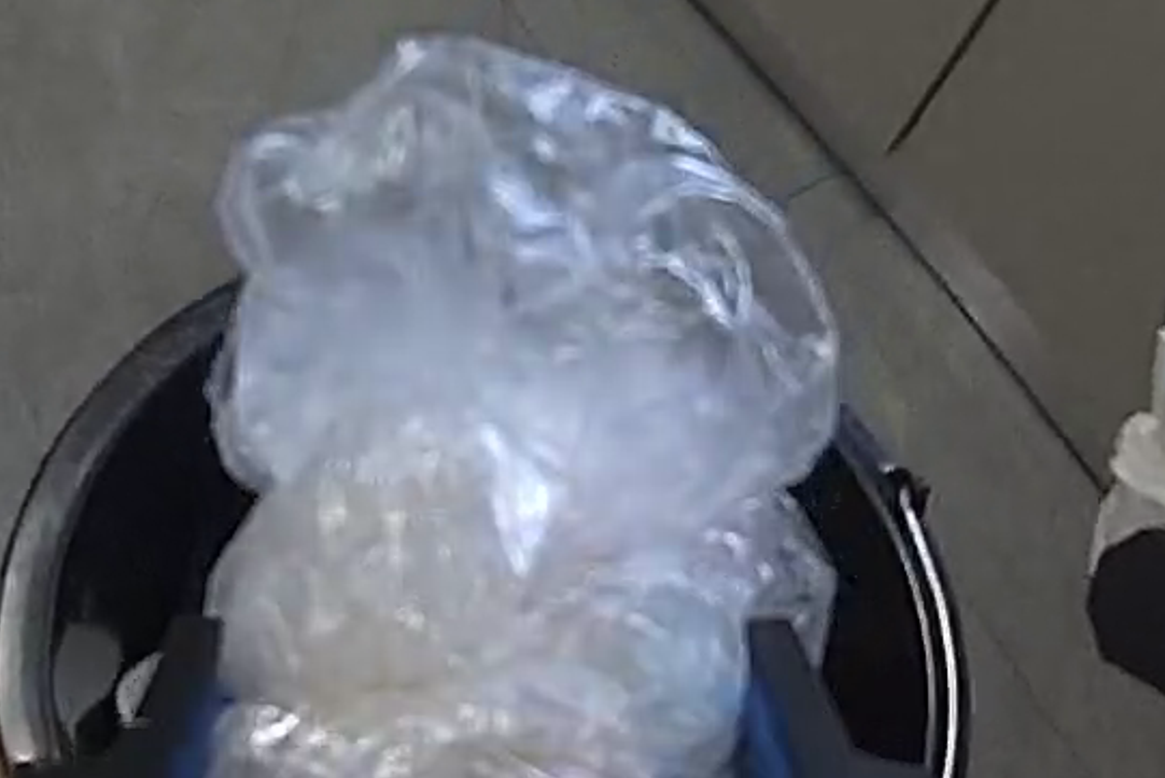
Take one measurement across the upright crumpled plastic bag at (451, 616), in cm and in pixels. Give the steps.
Real size ≈ 4.2 cm
Edges: (209, 606), (744, 629)
Apparent size = √((744 − 209)² + (629 − 606)²) = 535 px
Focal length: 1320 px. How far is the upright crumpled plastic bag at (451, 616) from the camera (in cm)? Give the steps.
Depth = focal length × real size / apparent size = 1320 × 4.2 / 535 = 10.4 cm
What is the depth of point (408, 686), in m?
0.091
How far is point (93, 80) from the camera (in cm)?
120.4
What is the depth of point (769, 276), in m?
0.112
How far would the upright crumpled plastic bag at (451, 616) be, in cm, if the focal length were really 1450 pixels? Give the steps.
Depth = focal length × real size / apparent size = 1450 × 4.2 / 535 = 11.4 cm
